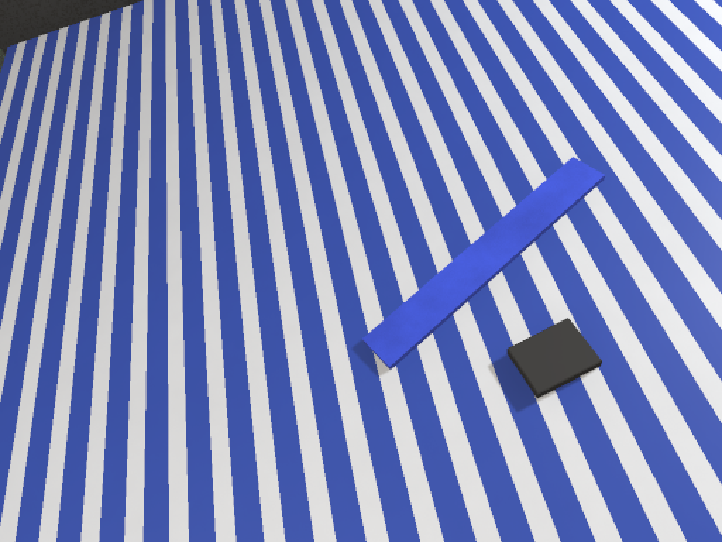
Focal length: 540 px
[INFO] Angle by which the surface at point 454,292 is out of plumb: 90°
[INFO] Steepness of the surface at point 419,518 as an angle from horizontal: 0°
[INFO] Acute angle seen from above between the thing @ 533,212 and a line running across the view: 40°
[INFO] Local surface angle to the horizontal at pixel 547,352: 0°
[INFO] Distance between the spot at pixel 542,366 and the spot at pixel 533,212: 5.6 in
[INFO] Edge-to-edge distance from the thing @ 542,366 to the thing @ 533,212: 2.1 in
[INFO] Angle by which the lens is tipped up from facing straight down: 35°
